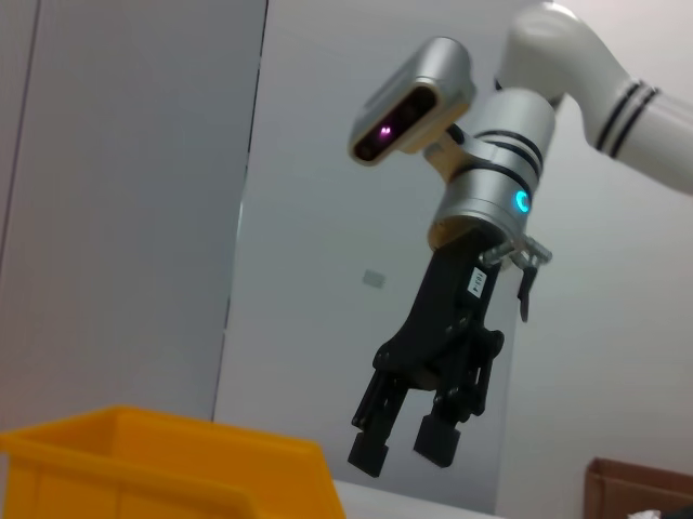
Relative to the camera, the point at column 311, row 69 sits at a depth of 93 cm.
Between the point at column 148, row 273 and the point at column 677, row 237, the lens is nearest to the point at column 148, row 273.
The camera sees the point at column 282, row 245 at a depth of 93 cm.
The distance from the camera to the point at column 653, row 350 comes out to 259 cm.
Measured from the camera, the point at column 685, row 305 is 258 cm away.
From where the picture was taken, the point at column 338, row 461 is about 91 cm away.
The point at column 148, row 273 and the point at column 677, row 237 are 238 cm apart.
